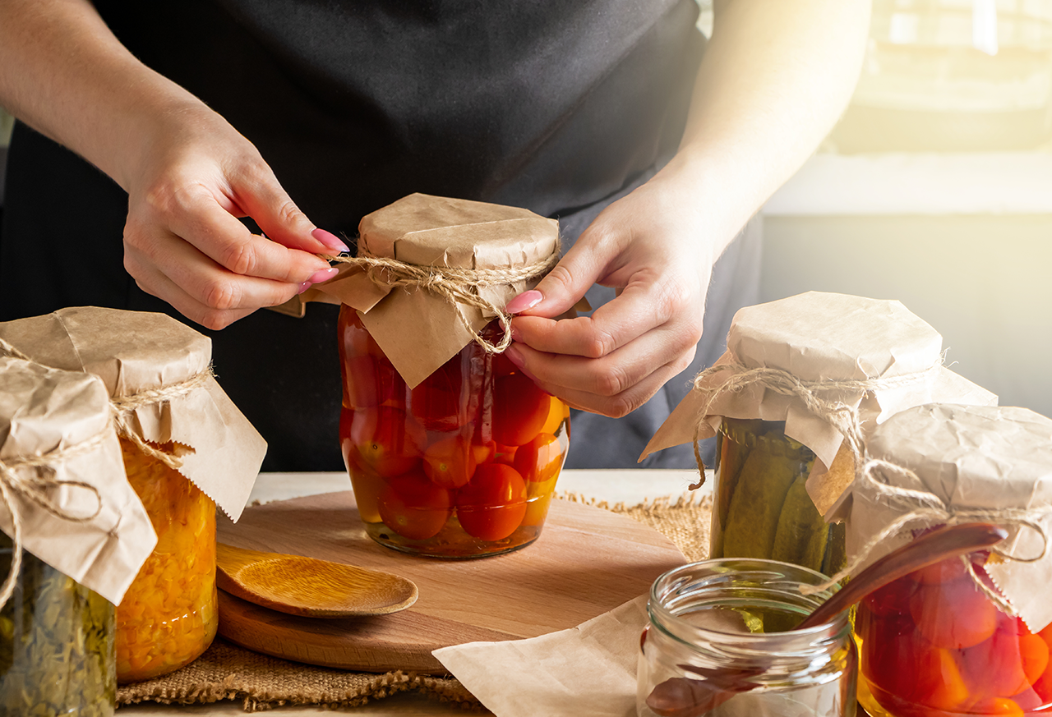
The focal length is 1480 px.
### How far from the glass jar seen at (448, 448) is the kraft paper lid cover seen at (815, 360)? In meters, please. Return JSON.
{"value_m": 0.149}

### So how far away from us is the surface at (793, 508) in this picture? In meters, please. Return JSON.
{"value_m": 0.531}

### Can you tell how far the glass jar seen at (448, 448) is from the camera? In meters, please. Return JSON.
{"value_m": 0.574}

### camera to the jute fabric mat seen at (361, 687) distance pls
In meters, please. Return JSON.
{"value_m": 0.518}

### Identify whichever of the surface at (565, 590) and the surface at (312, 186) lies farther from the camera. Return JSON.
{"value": "surface at (312, 186)"}

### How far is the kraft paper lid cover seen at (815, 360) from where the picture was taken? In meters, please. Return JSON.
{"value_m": 0.509}

